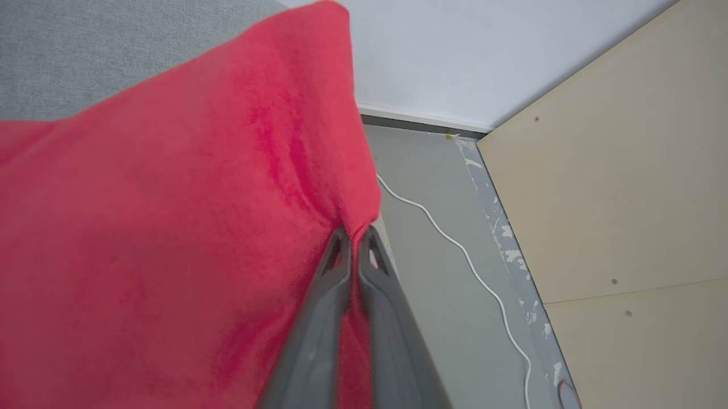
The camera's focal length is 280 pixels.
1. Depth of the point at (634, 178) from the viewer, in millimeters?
The depth of the point at (634, 178) is 536 millimeters.
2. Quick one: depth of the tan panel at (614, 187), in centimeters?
In this image, the depth of the tan panel at (614, 187) is roughly 56.7 centimeters.
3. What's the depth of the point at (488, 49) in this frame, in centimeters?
Seen from the camera, the point at (488, 49) lies at a depth of 54.6 centimeters.
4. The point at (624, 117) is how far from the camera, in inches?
Relative to the camera, the point at (624, 117) sits at a depth of 21.4 inches.
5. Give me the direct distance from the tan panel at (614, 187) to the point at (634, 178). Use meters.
The segment joining the tan panel at (614, 187) and the point at (634, 178) has a length of 0.037 meters.
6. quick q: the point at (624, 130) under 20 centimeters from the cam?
nope
